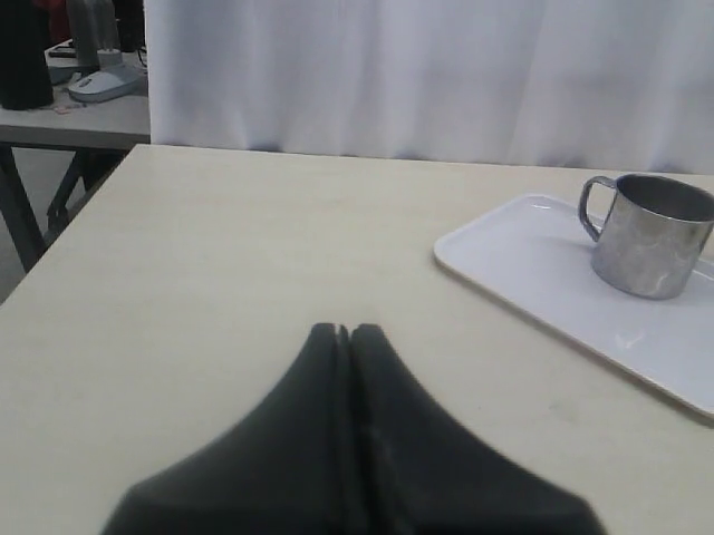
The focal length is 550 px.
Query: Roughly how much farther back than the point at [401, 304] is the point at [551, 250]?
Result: 8.1 cm.
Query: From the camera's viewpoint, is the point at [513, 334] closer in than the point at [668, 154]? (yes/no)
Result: Yes.
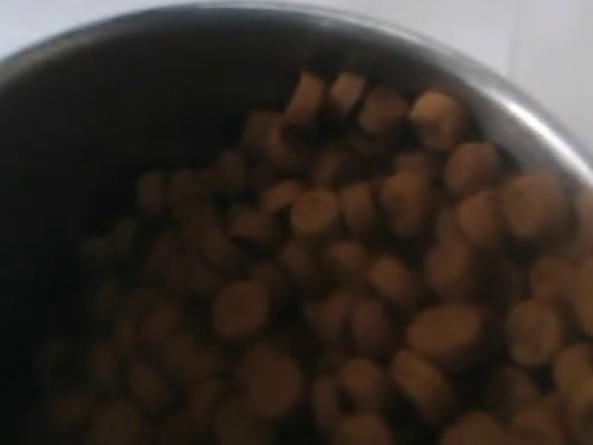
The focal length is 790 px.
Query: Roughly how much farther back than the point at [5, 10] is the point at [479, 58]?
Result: 7.2 cm.
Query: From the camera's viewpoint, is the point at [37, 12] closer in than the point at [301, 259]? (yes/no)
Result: No.
